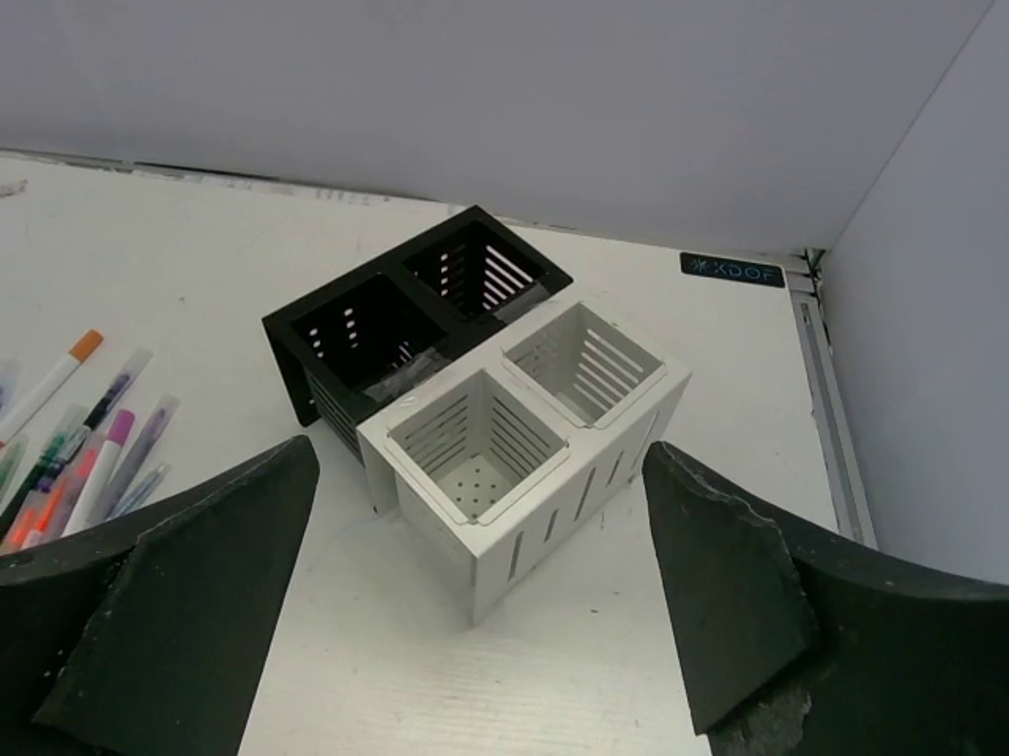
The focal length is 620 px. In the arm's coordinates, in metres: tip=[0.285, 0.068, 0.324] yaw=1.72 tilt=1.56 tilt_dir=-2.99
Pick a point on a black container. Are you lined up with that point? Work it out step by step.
Black container: pixel (383, 326)
Spot straight below the gripper: (471, 712)
Gap right in the picture ≈ -0.077 m
Gap up in the picture ≈ 0.248 m
Picture right, in the arm's axes = (cos(yaw), sin(yaw)) = (cos(1.72), sin(1.72)) = (-0.149, 0.989)
Picture up, in the arm's axes = (-sin(yaw), cos(yaw)) = (-0.989, -0.149)
Move = gap right * picture right + gap up * picture up = -0.077 * (-0.149, 0.989) + 0.248 * (-0.989, -0.149) = (-0.234, -0.113) m
Target = tip + move = (0.285, 0.068) + (-0.234, -0.113) = (0.051, -0.045) m
Length of the move = sqrt((-0.234)^2 + (-0.113)^2) = 0.260 m
Lined up (within 0.02 m)? 0.260 >= 0.02, so no
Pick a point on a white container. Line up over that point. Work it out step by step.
White container: pixel (506, 449)
Spot straight below the gripper: (471, 712)
Gap right in the picture ≈ 0.018 m
Gap up in the picture ≈ 0.154 m
Picture right, in the arm's axes = (cos(yaw), sin(yaw)) = (cos(1.72), sin(1.72)) = (-0.149, 0.989)
Picture up, in the arm's axes = (-sin(yaw), cos(yaw)) = (-0.989, -0.149)
Move = gap right * picture right + gap up * picture up = 0.018 * (-0.149, 0.989) + 0.154 * (-0.989, -0.149) = (-0.155, -0.005) m
Target = tip + move = (0.285, 0.068) + (-0.155, -0.005) = (0.130, 0.063) m
Length of the move = sqrt((-0.155)^2 + (-0.005)^2) = 0.155 m
Already lined up (within 0.02 m)? 0.155 >= 0.02, so no
